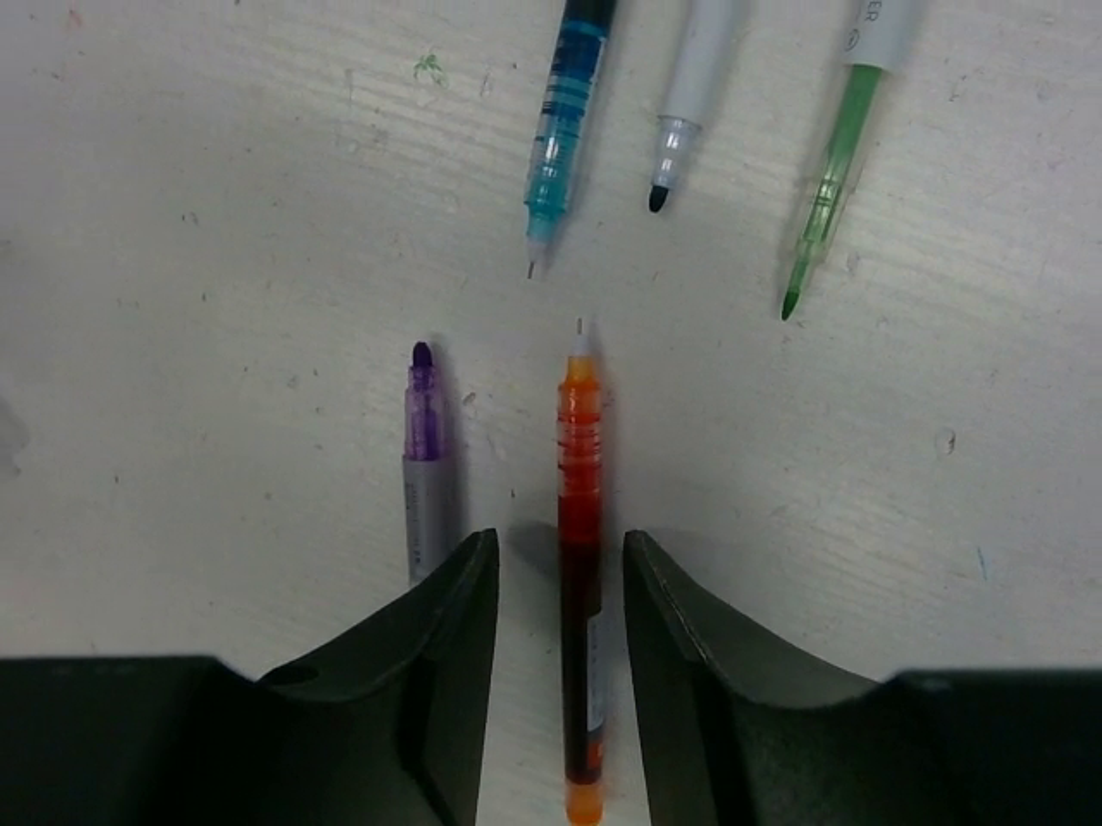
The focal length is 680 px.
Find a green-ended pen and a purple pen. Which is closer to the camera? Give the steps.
Green-ended pen: pixel (879, 42), depth ≈ 11.7 cm
Purple pen: pixel (426, 463), depth ≈ 15.2 cm
Compare the depths: 11.7 < 15.2
Closer: green-ended pen
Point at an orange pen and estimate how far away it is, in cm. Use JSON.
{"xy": [579, 391], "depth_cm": 14.1}
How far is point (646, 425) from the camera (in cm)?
14.7
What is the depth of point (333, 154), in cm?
14.6
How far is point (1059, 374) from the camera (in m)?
0.129
